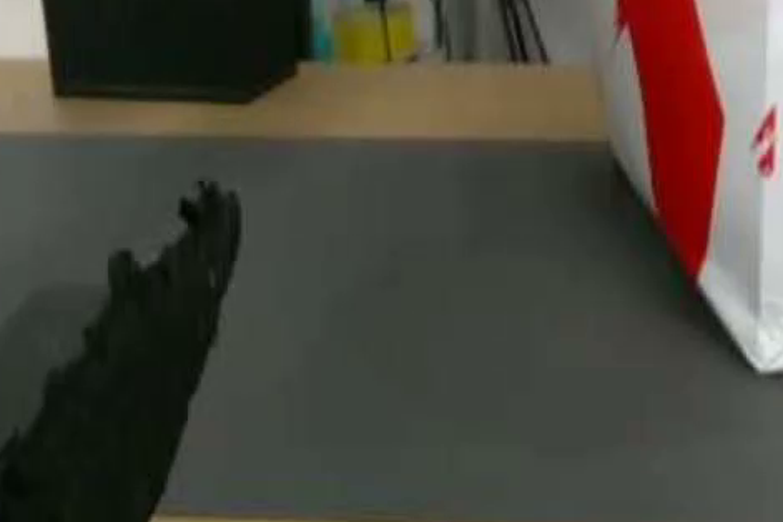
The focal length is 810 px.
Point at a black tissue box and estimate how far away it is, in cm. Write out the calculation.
Location: (150, 32)
Edge pixels: (45, 26), (304, 29)
Size in pixels = sqrt((304 - 45)^2 + (29 - 26)^2) = 259 px
Physical size ≈ 23.7 cm
Distance = focal length * physical size / size in pixels = 810 * 23.7 / 259 = 74.1 cm
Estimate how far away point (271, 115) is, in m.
0.70
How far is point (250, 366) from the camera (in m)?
0.36
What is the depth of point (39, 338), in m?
0.09
